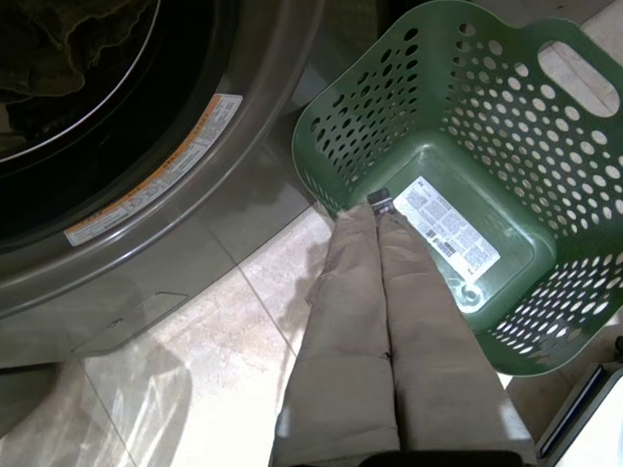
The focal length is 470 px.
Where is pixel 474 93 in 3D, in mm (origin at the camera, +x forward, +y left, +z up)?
(626, -219, 188)

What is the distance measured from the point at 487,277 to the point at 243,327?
413mm

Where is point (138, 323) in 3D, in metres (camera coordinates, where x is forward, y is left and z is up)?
(0.761, 0.276, -0.144)

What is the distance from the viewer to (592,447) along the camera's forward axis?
46.5 centimetres

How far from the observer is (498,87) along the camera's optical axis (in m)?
0.580

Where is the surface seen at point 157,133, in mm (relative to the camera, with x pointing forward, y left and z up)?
(462, 147, 96)

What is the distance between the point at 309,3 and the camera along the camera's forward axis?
41.0cm

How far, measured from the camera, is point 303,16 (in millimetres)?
421

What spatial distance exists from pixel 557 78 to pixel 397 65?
346 mm

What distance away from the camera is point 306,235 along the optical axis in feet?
2.707

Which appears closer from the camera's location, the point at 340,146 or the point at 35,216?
the point at 35,216

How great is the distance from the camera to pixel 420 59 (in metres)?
0.602

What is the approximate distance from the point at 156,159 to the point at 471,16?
0.374m

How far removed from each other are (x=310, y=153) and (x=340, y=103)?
2.73 inches

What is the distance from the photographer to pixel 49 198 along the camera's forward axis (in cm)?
47.8

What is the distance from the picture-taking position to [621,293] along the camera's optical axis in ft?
1.454

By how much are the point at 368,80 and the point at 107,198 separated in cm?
32.1

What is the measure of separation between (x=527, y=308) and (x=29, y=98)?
2.350ft

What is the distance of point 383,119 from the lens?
0.686 metres

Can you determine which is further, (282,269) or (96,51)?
(282,269)

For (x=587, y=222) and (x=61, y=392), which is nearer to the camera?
(x=587, y=222)
